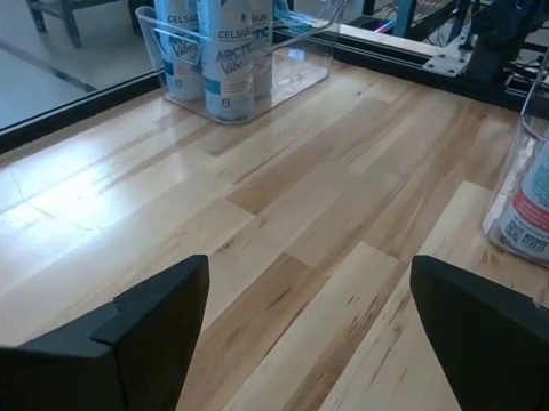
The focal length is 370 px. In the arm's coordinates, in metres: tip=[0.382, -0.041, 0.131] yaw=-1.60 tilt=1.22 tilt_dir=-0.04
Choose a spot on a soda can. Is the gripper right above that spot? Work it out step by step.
Soda can: pixel (183, 64)
Spot straight below the gripper: below the picture
Offset right in the picture ≈ -0.129 m
Offset up in the picture ≈ 0.388 m
Picture right, in the arm's axes = (cos(yaw), sin(yaw)) = (cos(-1.60), sin(-1.60)) = (-0.029, -1.000)
Picture up, in the arm's axes = (-sin(yaw), cos(yaw)) = (1.000, -0.029)
Move = offset right × picture right + offset up × picture up = -0.129 × (-0.029, -1.000) + 0.388 × (1.000, -0.029) = (0.392, 0.118) m
Target = tip + move = (0.382, -0.041) + (0.392, 0.118) = (0.774, 0.077) m
Distance to move = √(0.392² + 0.118²) = 0.409 m
Lined up (within 0.02 m)? 0.409 ≥ 0.02, so no
